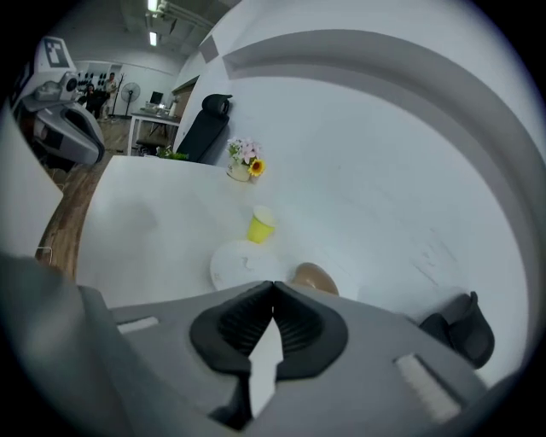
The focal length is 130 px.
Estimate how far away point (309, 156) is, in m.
0.457
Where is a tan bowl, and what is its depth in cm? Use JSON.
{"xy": [308, 273], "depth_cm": 28.6}
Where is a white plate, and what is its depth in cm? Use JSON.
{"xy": [243, 261], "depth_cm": 25.7}
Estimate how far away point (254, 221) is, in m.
0.289
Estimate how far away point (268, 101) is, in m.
0.538
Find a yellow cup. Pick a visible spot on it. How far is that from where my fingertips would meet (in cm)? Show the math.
Where the fingertips would meet: at (265, 277), depth ≈ 10.7 cm
Yellow cup: at (262, 225), depth ≈ 28.3 cm
Forward = object depth - fingertip depth = 28.3 - 10.7 = 17.6 cm
Right of the fingertips ≈ -1.8 cm
Down from the fingertips ≈ -3.4 cm
Total distance = √(forward² + right² + down²) = √(17.6² + (-1.8)² + (-3.4)²) = 18.0 cm
